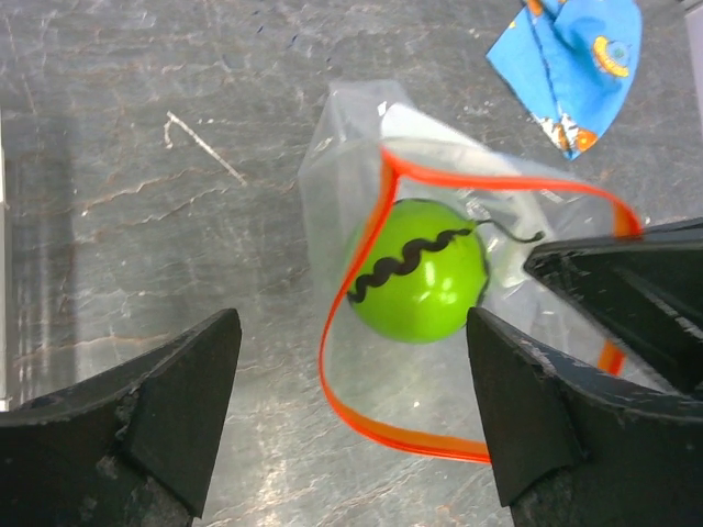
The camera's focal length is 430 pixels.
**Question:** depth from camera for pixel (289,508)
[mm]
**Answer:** 289

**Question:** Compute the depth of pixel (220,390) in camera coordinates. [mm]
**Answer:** 127

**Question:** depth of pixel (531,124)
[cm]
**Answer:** 46.5

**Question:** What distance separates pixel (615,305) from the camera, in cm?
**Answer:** 17.3

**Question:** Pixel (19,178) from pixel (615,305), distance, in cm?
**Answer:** 31.7

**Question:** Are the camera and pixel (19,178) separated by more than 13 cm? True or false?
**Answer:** true

